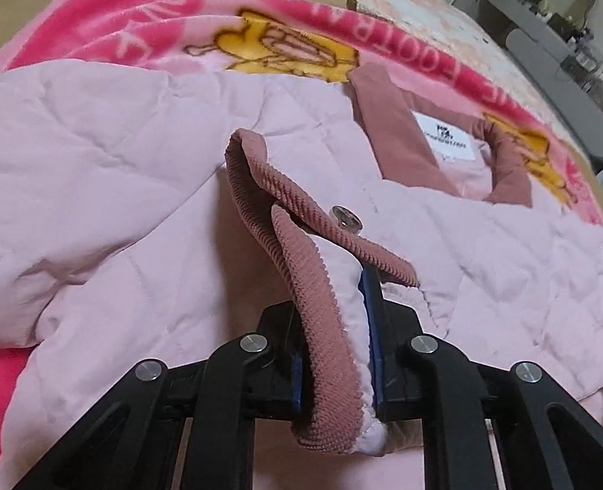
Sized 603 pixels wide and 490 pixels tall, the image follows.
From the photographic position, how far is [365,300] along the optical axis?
99mm

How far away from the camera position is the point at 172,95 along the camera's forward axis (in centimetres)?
19.5

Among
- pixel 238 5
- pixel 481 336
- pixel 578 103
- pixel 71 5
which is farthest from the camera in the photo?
pixel 578 103

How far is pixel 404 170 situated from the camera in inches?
9.67

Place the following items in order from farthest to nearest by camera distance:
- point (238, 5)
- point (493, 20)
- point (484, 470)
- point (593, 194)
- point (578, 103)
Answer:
point (493, 20) > point (578, 103) > point (593, 194) > point (238, 5) > point (484, 470)

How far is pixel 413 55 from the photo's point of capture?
437 mm

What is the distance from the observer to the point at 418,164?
253 mm

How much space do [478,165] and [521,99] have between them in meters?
0.574

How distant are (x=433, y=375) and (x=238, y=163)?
115 millimetres

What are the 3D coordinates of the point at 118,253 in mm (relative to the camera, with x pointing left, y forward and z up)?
(81, 136, -6)

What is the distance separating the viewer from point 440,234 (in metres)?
0.191

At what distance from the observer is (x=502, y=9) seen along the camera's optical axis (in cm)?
169.7

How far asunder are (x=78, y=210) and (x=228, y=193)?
8.0cm

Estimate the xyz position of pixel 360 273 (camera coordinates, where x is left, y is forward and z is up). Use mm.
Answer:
(-19, 109, -9)

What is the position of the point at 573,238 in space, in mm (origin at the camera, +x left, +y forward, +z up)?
(-270, 265, -4)

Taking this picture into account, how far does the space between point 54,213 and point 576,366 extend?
329mm

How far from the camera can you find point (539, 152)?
489mm

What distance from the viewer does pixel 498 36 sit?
6.248 feet

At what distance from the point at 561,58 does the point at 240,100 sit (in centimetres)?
235.4

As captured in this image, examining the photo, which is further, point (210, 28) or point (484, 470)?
point (210, 28)

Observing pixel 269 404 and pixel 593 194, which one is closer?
pixel 269 404

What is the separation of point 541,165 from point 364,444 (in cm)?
57.2

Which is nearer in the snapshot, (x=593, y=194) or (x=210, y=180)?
(x=210, y=180)
